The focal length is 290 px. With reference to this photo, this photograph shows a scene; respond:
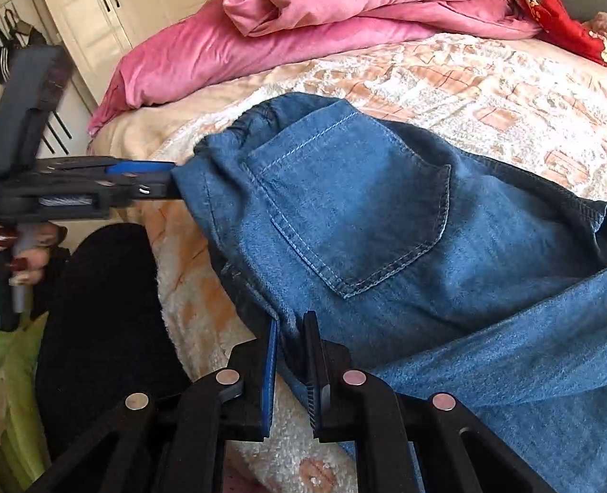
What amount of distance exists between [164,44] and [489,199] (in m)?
0.619

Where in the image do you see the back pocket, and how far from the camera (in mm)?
(354, 216), 153 mm

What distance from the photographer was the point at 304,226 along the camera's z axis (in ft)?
0.477

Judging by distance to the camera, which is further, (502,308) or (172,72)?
(172,72)

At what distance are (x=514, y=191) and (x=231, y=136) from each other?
18.3cm

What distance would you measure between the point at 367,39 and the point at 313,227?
0.569 m

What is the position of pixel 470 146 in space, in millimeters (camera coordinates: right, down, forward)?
(144, -85, 211)

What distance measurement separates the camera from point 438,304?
0.378 ft

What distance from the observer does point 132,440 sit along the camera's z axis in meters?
0.046

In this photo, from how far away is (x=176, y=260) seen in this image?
0.223 m

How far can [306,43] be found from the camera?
0.473 m

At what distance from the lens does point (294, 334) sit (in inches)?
4.33

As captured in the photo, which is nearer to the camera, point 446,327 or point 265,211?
point 446,327

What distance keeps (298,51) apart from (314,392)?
591mm

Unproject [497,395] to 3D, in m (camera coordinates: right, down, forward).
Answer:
(0.084, 0.063, 0.093)

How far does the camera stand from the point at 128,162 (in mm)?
203

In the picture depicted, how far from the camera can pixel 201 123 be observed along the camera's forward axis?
13.80 inches
